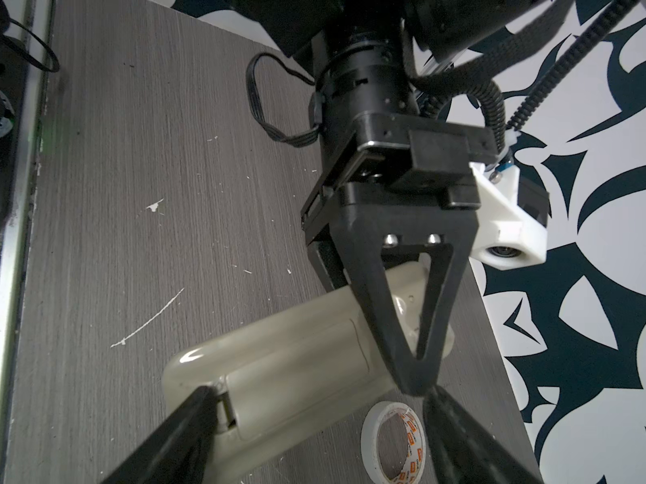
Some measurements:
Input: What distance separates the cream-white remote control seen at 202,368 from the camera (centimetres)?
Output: Maybe 9.9 cm.
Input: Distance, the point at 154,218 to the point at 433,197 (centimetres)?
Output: Just about 31.1 cm.
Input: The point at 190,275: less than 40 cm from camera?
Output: Yes
